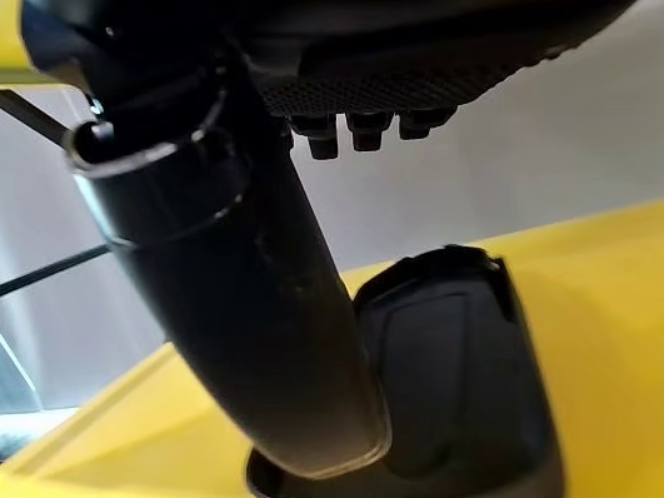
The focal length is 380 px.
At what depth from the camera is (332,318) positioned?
0.216 feet

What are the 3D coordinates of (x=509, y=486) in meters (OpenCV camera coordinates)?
(0.062, 0.083, 0.132)

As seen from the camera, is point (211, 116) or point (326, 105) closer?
point (211, 116)

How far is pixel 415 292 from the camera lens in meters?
0.33

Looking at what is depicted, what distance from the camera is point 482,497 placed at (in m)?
0.13

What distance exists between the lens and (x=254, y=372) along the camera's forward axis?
2.46 inches

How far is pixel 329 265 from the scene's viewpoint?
2.65 inches

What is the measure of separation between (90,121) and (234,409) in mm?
52

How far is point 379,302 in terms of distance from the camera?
0.33 meters

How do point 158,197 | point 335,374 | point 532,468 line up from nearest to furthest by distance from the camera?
1. point 158,197
2. point 335,374
3. point 532,468

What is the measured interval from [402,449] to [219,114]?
0.18 meters

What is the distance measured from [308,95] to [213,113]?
0.02 m

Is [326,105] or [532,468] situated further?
[532,468]

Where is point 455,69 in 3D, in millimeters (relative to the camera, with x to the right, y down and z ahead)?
(20, -29, 60)

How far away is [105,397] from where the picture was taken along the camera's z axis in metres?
0.47

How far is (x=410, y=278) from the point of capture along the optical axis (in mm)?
342

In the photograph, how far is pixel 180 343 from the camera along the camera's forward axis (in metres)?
0.06

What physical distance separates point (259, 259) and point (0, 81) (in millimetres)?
271

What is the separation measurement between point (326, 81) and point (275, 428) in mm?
62

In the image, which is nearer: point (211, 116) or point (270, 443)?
point (211, 116)

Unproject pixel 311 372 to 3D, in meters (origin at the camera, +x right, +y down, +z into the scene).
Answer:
(-0.003, 0.021, 0.065)

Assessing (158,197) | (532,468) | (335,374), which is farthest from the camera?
(532,468)

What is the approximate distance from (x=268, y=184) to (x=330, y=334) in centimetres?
2.8
